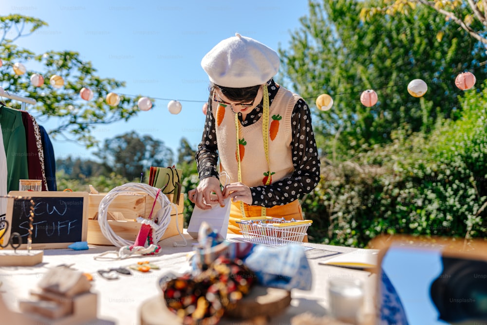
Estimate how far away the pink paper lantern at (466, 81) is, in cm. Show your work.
Edges: (454, 81), (476, 80)
Actual size ≈ 21.2 cm
Apparent size = √((476 − 454)² + (81 − 80)²) = 22 px
Focal length ≈ 340 px
Distance = focal length × actual size ÷ apparent size = 340 × 21.2 ÷ 22 = 327.6 cm
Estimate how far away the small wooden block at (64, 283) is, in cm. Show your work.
Edges: (42, 276), (90, 289)
Actual size ≈ 10.1 cm
Apparent size = √((90 − 42)² + (289 − 276)²) = 50 px
Distance = focal length × actual size ÷ apparent size = 340 × 10.1 ÷ 50 = 68.7 cm
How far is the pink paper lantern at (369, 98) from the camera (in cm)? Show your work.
Edges: (369, 89), (368, 107)
Actual size ≈ 20.9 cm
Apparent size = √((369 − 368)² + (107 − 89)²) = 18 px
Distance = focal length × actual size ÷ apparent size = 340 × 20.9 ÷ 18 = 394.8 cm
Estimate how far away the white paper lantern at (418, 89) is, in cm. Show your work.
Edges: (407, 88), (427, 88)
Actual size ≈ 20.1 cm
Apparent size = 427 − 407 = 20 px
Distance = focal length × actual size ÷ apparent size = 340 × 20.1 ÷ 20 = 341.7 cm
